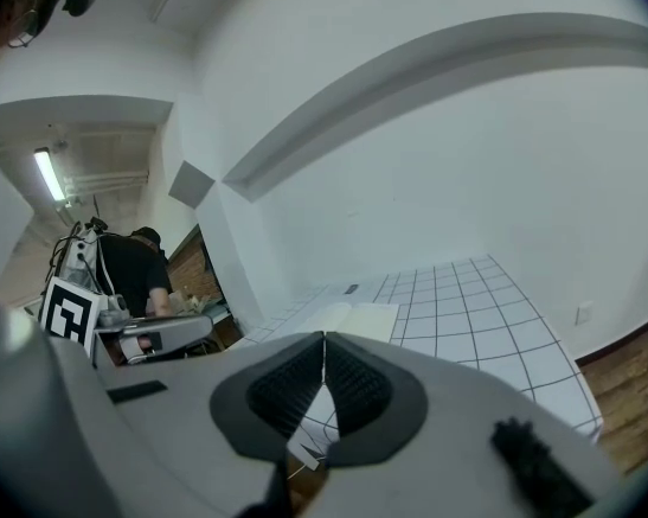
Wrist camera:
I'm trying to figure out if the notebook located at (353,315) or the surface at (171,339) is closer to the camera. Which? the surface at (171,339)
Distance from the notebook located at (353,315) to the surface at (209,139) (mm)? A rough figure will do. roughly 1164 mm
Depth of the surface at (289,138) from the viewer (mm)? A rough figure will do. roughly 684 mm
Tell me the distance from the viewpoint to the surface at (395,222). Report lengths in mm. A rough figure will do. roughly 631 mm
